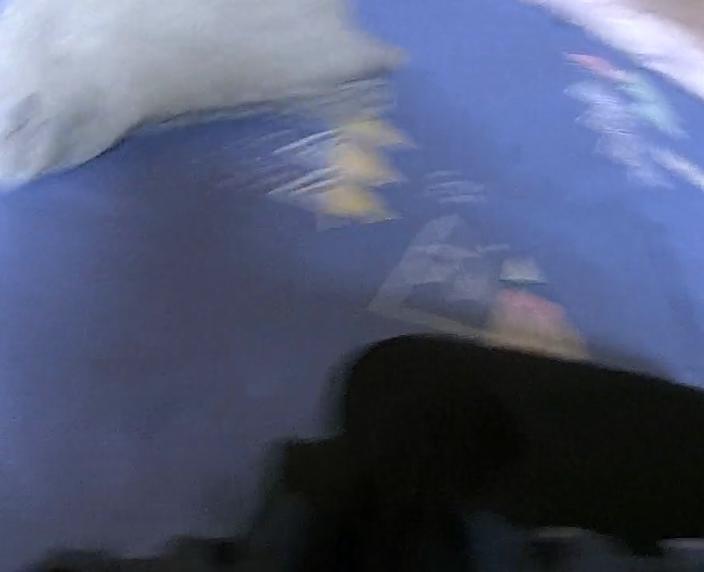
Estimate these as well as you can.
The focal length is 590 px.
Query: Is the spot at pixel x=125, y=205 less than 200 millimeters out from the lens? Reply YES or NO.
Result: NO
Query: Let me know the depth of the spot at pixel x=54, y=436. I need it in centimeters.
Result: 21.2 centimeters
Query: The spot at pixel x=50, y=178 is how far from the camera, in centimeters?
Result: 29.5 centimeters
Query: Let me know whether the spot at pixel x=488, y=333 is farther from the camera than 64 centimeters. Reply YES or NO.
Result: NO
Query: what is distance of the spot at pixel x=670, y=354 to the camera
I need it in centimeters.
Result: 38.8 centimeters
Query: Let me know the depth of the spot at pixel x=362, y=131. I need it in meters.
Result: 0.415 meters
